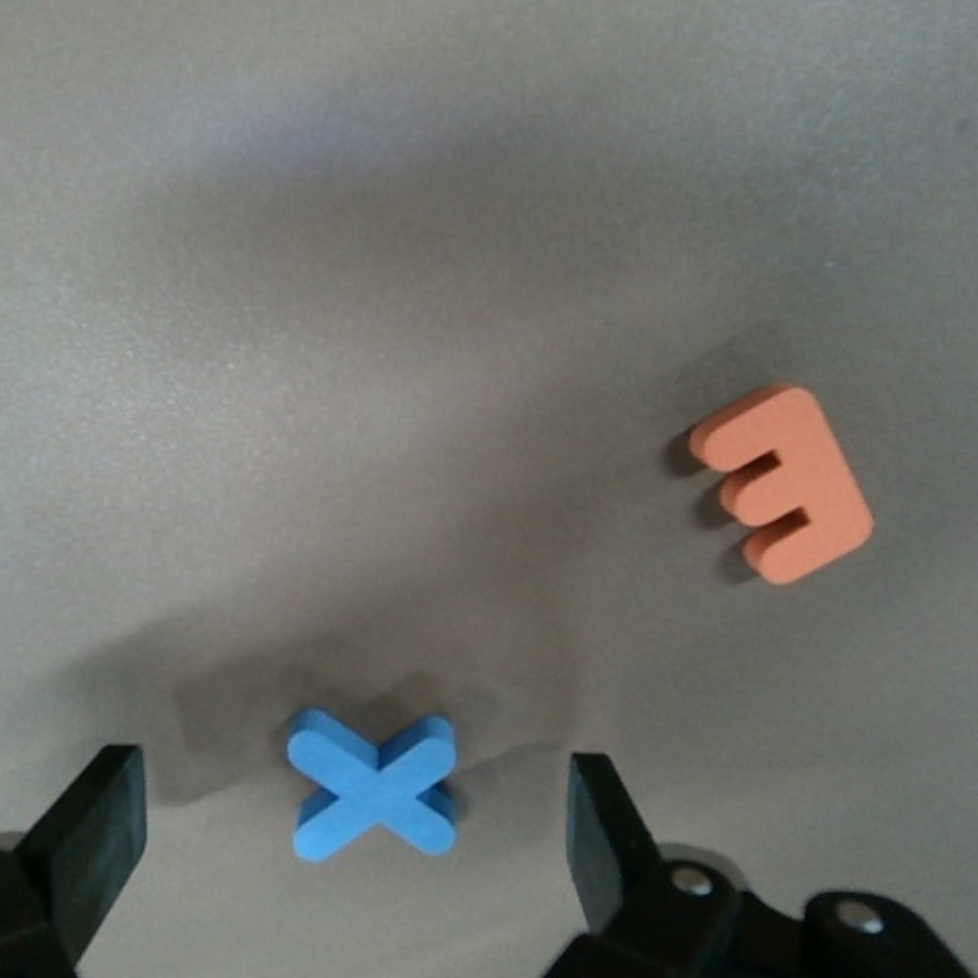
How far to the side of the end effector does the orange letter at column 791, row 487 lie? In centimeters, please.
Right 7.6 cm
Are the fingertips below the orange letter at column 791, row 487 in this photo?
Yes
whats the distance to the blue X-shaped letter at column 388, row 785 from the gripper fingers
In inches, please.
0.7 in
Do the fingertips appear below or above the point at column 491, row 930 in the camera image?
Above
